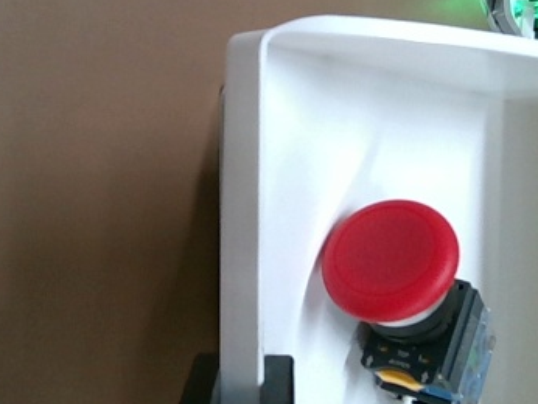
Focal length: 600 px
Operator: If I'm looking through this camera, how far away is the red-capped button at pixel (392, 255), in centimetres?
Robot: 20.1 centimetres.
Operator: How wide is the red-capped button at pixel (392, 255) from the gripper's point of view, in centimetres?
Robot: 4.5 centimetres.
